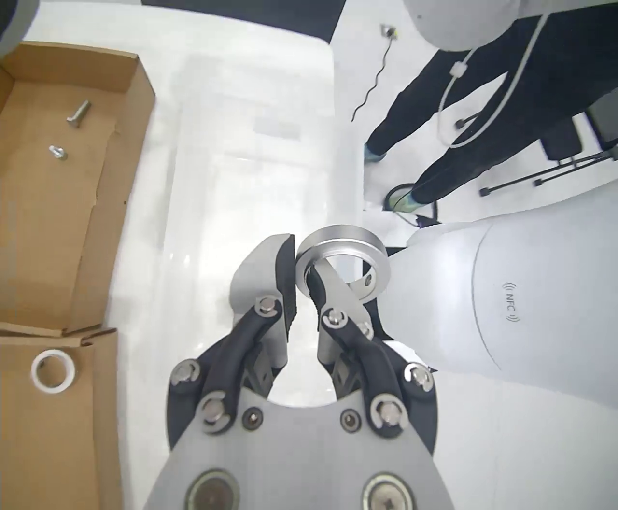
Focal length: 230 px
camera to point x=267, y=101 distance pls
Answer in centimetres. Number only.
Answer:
35.5
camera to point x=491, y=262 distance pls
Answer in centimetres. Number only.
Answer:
24.2
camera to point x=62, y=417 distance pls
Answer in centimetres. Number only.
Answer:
23.8
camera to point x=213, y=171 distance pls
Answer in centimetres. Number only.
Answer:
32.1
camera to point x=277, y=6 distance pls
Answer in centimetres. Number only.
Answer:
77.5
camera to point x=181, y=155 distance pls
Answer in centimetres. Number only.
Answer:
31.3
